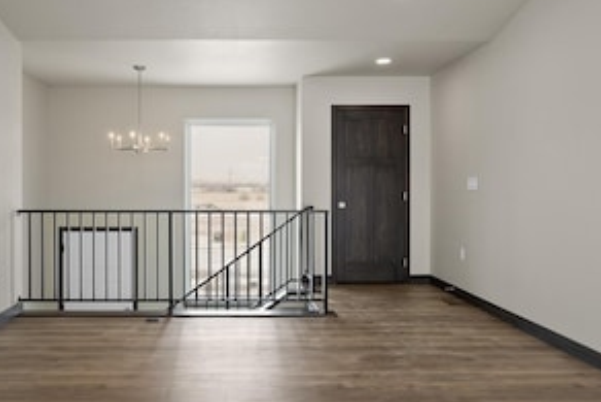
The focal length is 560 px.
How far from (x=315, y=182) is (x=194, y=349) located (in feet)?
11.6

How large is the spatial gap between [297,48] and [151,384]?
363 centimetres

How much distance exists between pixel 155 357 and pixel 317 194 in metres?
3.77

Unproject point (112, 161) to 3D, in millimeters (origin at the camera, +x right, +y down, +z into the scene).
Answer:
(-2767, -565, 7866)

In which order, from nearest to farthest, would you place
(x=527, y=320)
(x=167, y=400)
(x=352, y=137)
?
1. (x=167, y=400)
2. (x=527, y=320)
3. (x=352, y=137)

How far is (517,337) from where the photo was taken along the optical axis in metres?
4.81

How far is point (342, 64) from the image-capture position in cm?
657

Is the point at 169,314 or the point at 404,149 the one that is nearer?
the point at 169,314

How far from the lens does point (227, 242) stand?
8.47m

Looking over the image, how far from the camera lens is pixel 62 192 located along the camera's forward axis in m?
7.81

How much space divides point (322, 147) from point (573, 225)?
11.5ft

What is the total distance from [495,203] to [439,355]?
200 centimetres

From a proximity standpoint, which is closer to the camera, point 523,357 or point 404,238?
point 523,357

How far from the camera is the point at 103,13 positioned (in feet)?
15.6

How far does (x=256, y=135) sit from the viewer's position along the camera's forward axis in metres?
8.14

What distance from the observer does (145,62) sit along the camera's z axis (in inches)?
242

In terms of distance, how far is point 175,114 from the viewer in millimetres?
7920

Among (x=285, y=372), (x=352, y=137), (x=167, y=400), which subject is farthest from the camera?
(x=352, y=137)

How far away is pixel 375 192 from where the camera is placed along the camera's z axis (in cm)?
741

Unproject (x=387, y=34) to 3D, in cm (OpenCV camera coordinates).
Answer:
(79, -157, 541)

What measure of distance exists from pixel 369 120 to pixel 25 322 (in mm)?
4727

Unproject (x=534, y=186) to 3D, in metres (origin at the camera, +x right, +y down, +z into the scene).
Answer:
(1.91, -0.12, 4.91)

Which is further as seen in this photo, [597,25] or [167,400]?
[597,25]
